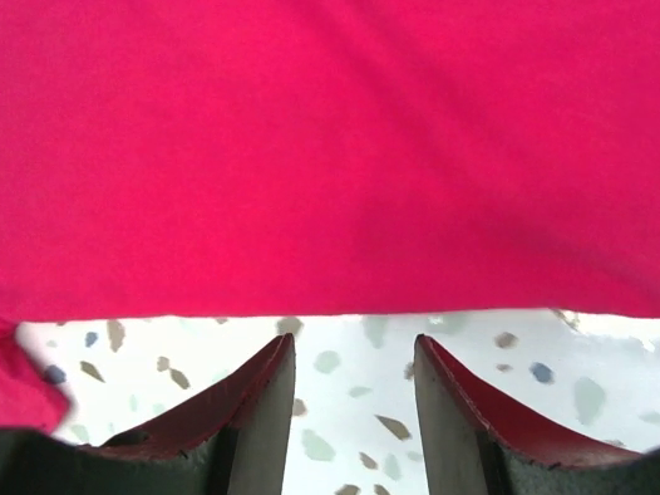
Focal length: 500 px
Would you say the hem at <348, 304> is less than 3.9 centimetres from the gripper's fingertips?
No
